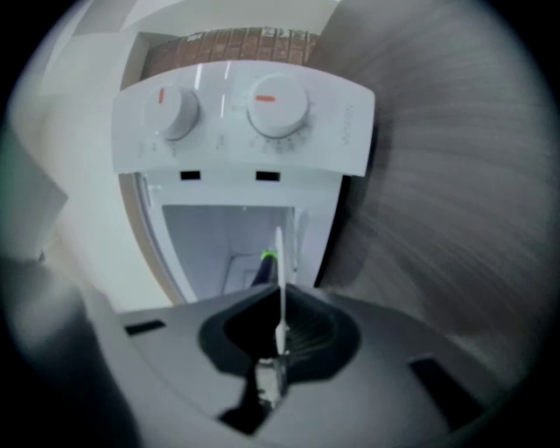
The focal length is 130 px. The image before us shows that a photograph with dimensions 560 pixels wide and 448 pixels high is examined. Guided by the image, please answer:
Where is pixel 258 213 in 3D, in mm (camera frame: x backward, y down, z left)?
(-412, -23, 74)

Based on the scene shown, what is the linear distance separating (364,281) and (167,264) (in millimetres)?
255

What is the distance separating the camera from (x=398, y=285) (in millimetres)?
78

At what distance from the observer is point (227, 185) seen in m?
0.122

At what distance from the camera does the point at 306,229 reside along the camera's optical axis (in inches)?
6.37

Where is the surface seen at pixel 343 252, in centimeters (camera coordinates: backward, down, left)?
(-16.1, 4.1, -8.0)

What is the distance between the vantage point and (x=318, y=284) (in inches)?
9.00

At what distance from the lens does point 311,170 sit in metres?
0.126

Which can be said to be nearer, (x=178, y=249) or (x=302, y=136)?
(x=302, y=136)

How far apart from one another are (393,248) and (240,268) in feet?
1.412

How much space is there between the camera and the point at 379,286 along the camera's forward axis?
9.8cm

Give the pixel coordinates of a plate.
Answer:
[281, 261]

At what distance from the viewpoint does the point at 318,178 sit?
13.1cm

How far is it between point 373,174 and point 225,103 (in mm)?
139

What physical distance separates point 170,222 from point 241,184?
0.351ft

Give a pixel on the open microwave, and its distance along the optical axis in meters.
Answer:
[245, 131], 0.078 meters

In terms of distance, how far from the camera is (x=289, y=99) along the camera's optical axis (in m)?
0.060

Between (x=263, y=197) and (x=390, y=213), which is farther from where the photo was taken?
(x=263, y=197)

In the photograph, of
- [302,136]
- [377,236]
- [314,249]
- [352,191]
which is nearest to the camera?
[302,136]
